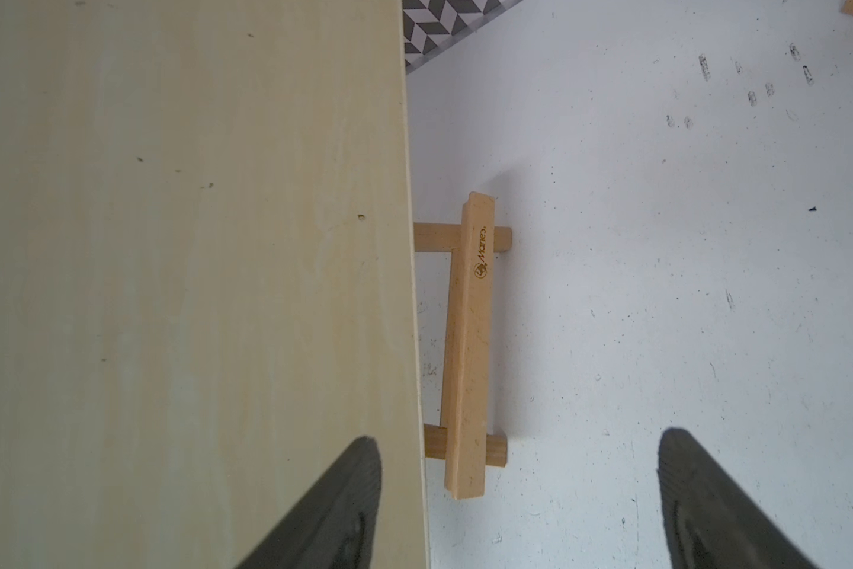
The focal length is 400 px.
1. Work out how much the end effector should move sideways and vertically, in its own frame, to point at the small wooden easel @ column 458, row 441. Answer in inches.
Shift 0.8 in left and 5.7 in down.
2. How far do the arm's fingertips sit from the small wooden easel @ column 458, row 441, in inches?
My estimate: 7.3 in.
